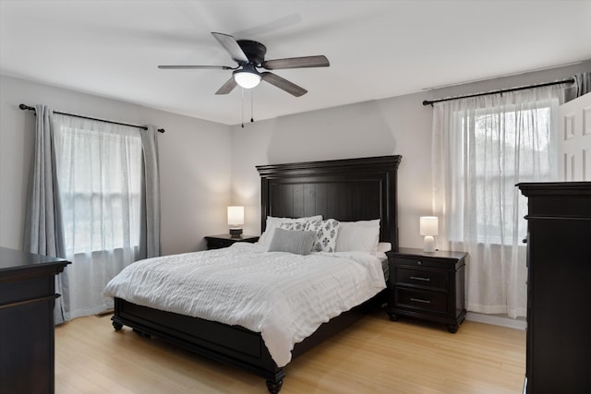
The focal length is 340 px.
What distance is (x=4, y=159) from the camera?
11.3 feet

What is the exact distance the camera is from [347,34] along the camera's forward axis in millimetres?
2607

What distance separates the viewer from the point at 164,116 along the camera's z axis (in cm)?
488

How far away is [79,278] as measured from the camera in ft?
12.9

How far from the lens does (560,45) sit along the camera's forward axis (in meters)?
2.84

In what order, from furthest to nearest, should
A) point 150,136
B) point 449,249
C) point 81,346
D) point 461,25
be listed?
point 150,136
point 449,249
point 81,346
point 461,25

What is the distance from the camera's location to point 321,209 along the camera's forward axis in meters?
4.67

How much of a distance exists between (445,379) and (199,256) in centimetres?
259

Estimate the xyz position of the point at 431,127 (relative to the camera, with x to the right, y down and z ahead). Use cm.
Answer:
(159, -81, 398)

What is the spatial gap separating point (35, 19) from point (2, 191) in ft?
6.41

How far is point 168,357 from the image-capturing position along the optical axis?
9.45 ft

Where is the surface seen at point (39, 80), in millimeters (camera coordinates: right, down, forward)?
(-2712, -1231, 3602)

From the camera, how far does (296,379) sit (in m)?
2.51

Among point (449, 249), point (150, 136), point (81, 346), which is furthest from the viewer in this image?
point (150, 136)

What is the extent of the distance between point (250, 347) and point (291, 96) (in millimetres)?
2908

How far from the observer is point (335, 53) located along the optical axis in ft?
9.66

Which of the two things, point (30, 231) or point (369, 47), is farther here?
point (30, 231)

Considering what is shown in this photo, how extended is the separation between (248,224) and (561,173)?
13.5ft

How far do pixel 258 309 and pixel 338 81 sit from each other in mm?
2520

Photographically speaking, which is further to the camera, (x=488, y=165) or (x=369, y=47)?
(x=488, y=165)

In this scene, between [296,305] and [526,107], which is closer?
[296,305]

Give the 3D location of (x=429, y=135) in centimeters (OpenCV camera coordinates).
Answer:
(158, -73, 399)

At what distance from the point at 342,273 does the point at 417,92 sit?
240 centimetres
